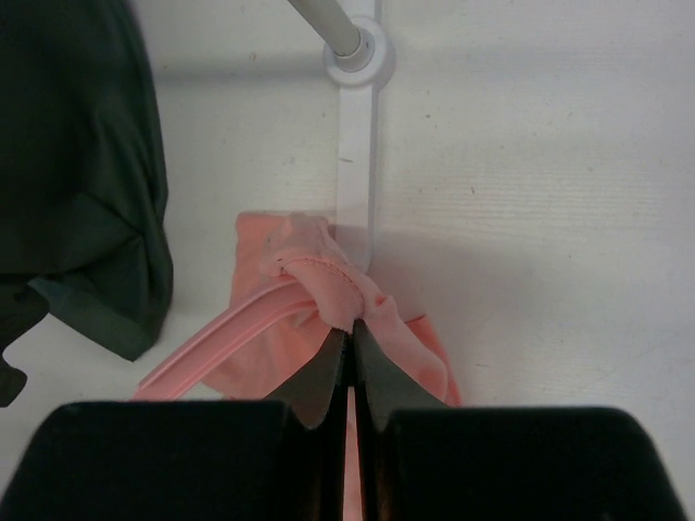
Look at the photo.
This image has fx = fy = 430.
<question>Has point (602, 338) got more than 20 cm of space between it and the camera?</question>
<answer>Yes.</answer>
<question>From the camera, how far is point (443, 150)?</question>
<answer>36.2 cm.</answer>
<question>Check whether the distance from the camera to point (401, 202) exceeds 20 cm.</question>
<answer>Yes.</answer>
<question>Between point (313, 169) and point (337, 46), which is at greater depth?</question>
<answer>Point (313, 169).</answer>
<question>How far is it from point (337, 46) over to point (131, 214)?</question>
<answer>27.0 cm.</answer>
<question>Point (313, 169) and point (401, 202): distance?</question>
<answer>8.8 cm.</answer>
<question>Farther one, point (400, 30) or point (131, 214)?</question>
<answer>Point (131, 214).</answer>
<question>What is the true 3D distance from point (602, 338) to point (400, 30)?</question>
<answer>30.6 cm.</answer>
